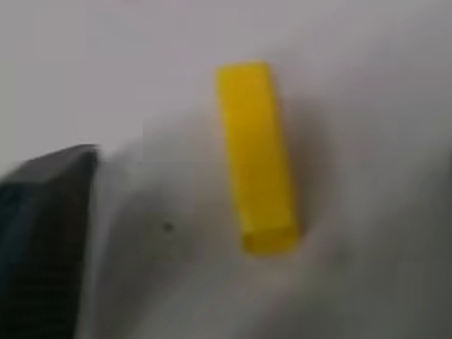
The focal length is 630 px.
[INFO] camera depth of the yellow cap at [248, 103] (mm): 109
